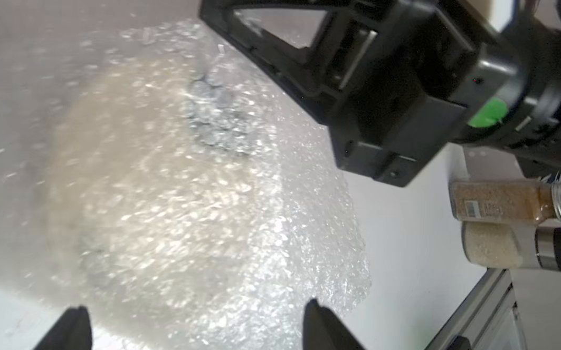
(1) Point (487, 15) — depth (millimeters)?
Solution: It's roughly 159mm from the lens.
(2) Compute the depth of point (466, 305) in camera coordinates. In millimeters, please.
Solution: I'd say 568mm.
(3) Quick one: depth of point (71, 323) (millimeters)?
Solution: About 82mm.
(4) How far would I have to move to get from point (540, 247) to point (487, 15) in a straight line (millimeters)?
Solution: Just about 454mm.
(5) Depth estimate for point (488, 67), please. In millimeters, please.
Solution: Roughly 141mm from the viewpoint.
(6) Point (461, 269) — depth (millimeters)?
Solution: Around 569mm.
